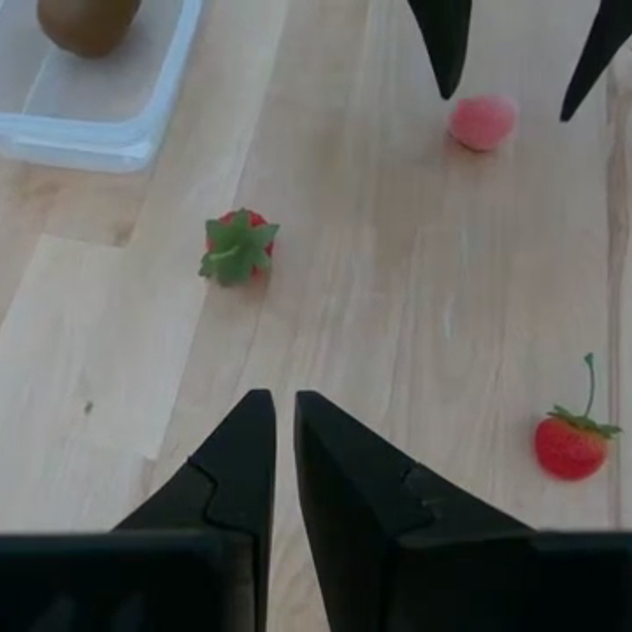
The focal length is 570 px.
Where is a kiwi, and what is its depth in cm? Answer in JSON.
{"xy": [85, 25], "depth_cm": 31.1}
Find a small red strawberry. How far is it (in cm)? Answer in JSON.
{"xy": [573, 439], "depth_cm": 22.5}
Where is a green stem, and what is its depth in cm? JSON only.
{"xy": [588, 359], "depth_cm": 25.5}
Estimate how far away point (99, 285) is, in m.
0.280
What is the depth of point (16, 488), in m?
0.244
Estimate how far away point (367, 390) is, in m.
0.254
